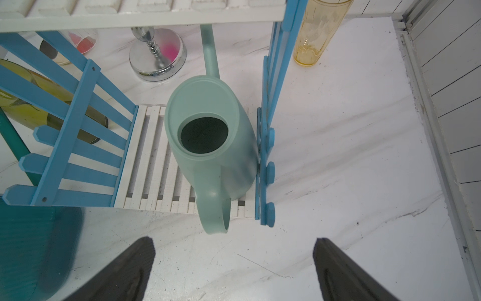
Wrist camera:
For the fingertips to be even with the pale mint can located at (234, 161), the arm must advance 0.10 m.
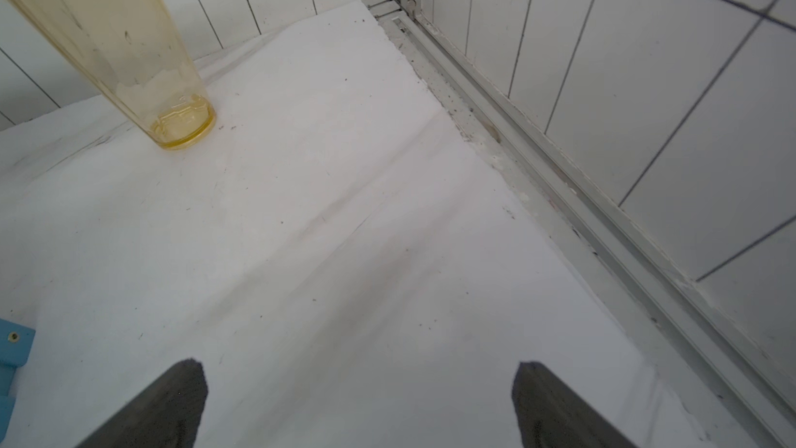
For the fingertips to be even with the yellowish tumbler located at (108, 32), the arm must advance 0.17 m.
